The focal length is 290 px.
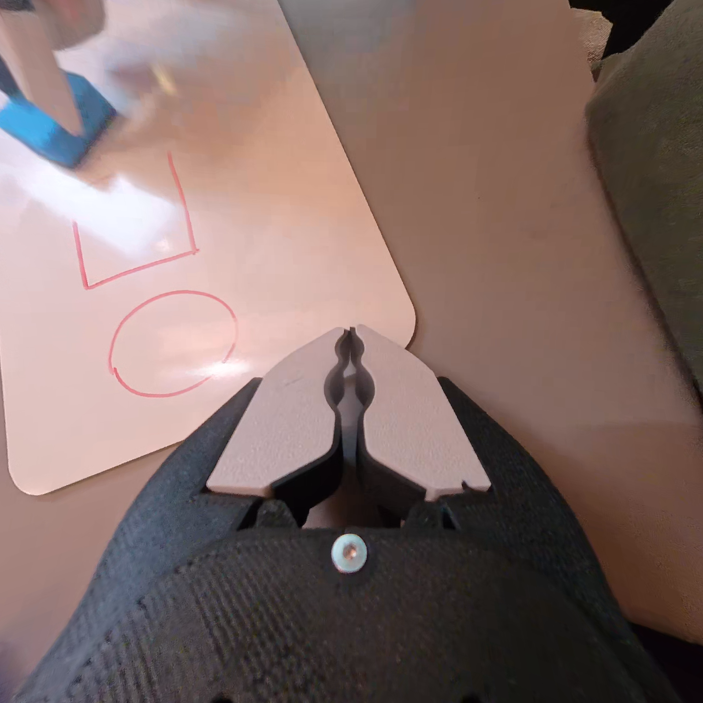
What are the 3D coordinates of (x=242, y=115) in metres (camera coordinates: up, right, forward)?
(0.145, -0.067, 0.182)

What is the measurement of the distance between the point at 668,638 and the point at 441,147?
234mm

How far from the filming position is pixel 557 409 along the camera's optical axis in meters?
0.131

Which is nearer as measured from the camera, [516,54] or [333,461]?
[333,461]

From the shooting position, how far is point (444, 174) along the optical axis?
0.158 meters

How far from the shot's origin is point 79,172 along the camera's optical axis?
19.1 cm

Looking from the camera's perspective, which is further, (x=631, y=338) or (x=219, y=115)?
(x=219, y=115)

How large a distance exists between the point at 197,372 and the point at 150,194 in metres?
0.118

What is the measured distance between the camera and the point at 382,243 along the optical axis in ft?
0.510

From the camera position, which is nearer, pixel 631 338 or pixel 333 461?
pixel 333 461

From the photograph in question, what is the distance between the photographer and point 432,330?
0.474 feet

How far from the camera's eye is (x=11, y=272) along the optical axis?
0.604 feet

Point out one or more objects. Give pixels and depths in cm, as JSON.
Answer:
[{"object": "white whiteboard", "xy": [266, 213], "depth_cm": 16.8}, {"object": "dark green fabric mass", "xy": [654, 159], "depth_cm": 12.5}, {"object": "red circle", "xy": [173, 343], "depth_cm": 16.1}, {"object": "red square", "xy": [137, 243], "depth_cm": 17.5}, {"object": "brown-grey table", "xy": [475, 190], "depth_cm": 15.4}]

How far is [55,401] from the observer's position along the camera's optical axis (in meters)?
0.164

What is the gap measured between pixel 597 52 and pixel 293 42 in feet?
0.612

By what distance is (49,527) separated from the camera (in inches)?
5.96

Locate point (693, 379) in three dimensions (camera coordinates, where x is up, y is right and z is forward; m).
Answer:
(-0.012, 0.146, 0.126)

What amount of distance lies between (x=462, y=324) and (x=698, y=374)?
0.296 ft
